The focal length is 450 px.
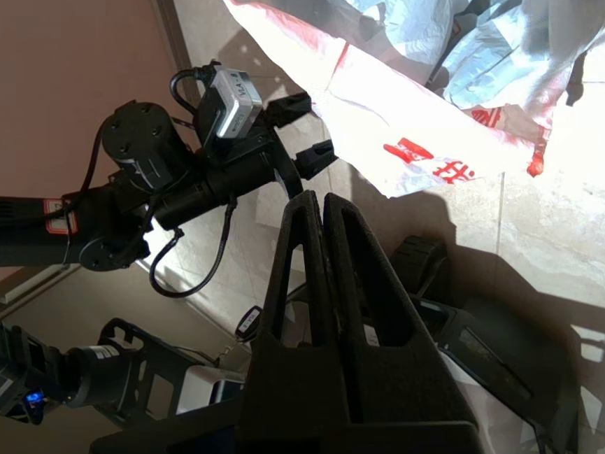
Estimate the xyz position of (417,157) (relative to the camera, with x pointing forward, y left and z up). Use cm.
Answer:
(39.6, -9.9, 6.0)

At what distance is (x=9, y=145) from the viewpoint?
679 mm

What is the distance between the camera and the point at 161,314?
4.833 feet

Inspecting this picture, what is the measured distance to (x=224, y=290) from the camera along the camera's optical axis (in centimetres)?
133.2

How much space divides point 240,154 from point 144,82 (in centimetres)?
52.8

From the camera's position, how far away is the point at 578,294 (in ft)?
2.257

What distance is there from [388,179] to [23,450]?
1216mm

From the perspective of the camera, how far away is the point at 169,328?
144.3cm

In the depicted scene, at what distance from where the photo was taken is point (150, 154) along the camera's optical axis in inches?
15.00

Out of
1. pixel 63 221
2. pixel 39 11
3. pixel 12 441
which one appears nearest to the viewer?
pixel 63 221

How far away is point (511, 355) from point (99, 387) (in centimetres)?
58.7

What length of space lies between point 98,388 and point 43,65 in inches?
19.92

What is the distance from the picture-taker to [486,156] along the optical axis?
38.1 centimetres

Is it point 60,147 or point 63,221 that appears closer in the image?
point 63,221

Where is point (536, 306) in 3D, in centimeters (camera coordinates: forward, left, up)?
(74.2, -37.8, -12.8)

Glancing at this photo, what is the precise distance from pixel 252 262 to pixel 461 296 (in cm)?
54.4

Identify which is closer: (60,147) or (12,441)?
(60,147)

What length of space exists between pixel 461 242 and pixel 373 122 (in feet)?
1.479

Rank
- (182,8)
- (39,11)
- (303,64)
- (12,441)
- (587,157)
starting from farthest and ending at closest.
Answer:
1. (12,441)
2. (182,8)
3. (39,11)
4. (587,157)
5. (303,64)

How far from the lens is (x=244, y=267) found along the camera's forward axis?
1202 millimetres

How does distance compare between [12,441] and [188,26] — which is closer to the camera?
[188,26]

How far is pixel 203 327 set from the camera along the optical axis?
4.830 ft

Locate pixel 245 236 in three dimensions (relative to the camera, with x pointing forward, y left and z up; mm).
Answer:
(1128, 145, -23)
